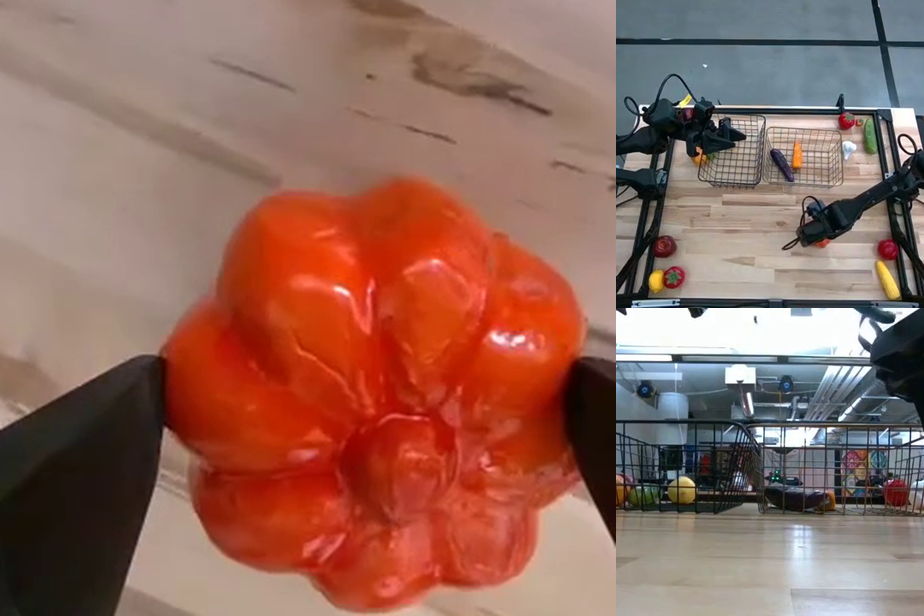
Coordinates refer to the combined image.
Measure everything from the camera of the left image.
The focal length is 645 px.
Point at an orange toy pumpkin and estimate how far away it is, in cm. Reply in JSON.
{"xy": [371, 389], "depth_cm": 9.8}
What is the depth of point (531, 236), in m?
0.15
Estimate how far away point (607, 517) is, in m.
0.09
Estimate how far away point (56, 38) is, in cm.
14.1
